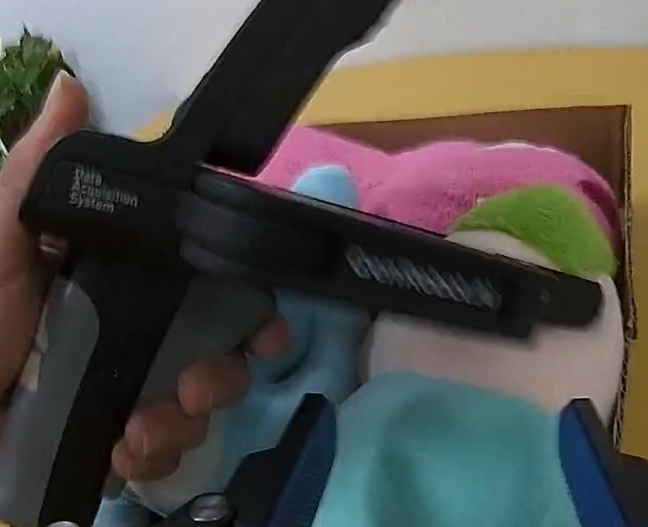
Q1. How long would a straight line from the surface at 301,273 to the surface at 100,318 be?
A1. 5.3 centimetres

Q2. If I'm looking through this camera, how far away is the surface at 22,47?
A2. 114.0 centimetres

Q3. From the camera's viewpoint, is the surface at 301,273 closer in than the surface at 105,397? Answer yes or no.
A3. yes

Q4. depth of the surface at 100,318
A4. 11.9 centimetres

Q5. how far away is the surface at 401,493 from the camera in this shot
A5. 12.4 centimetres

